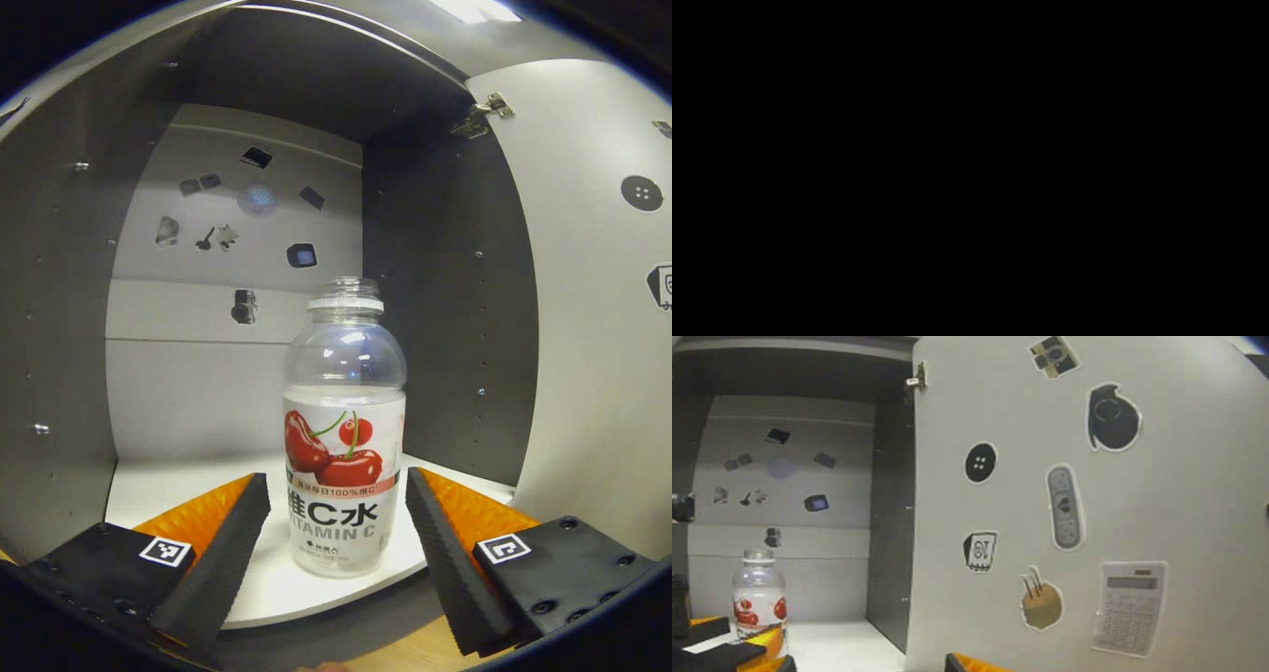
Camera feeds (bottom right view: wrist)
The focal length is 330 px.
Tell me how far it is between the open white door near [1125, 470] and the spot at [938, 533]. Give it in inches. approximately 8.8 inches
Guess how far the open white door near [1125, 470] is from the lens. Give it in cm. approximately 16.5 centimeters
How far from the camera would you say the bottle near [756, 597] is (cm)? approximately 27.8 centimeters
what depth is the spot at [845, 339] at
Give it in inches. approximately 17.6 inches
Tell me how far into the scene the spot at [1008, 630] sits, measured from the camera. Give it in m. approximately 0.227 meters
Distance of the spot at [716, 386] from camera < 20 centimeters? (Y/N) N
